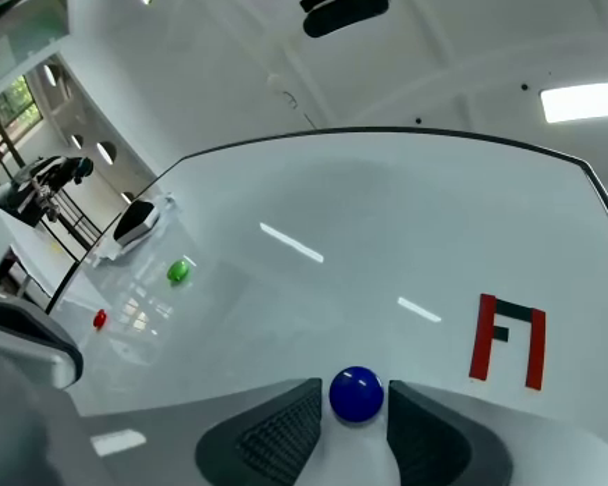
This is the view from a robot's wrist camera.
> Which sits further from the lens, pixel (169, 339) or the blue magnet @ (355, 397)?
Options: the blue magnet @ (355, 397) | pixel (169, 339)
pixel (169, 339)
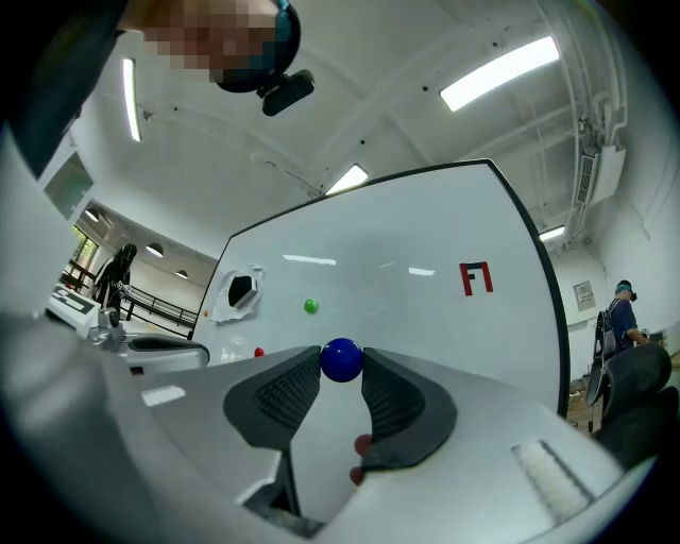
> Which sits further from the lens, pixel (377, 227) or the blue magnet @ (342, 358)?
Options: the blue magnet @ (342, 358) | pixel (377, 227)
pixel (377, 227)
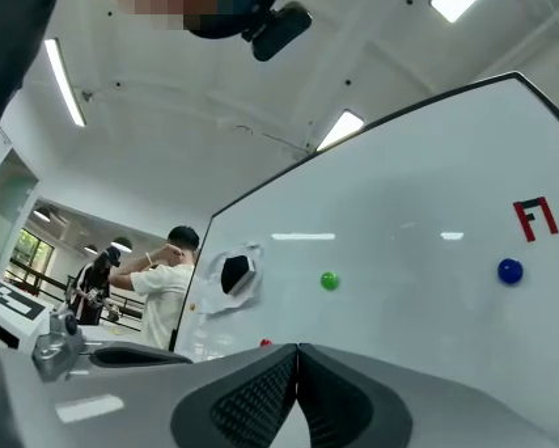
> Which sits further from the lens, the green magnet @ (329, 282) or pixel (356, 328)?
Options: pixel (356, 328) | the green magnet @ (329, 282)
the green magnet @ (329, 282)
